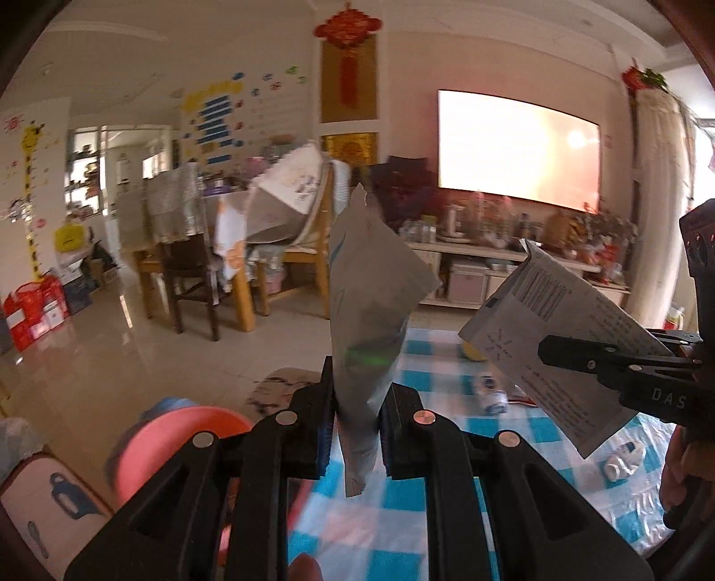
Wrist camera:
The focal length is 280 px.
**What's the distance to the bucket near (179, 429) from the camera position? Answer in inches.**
Around 12.2 in.

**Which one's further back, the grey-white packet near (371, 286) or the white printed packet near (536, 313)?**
the white printed packet

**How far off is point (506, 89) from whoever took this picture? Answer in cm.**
Estimated at 125.1 cm.

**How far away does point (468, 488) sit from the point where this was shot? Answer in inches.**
1.9 in.

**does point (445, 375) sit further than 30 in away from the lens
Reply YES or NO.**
NO

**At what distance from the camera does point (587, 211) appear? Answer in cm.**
Approximately 132.0 cm.

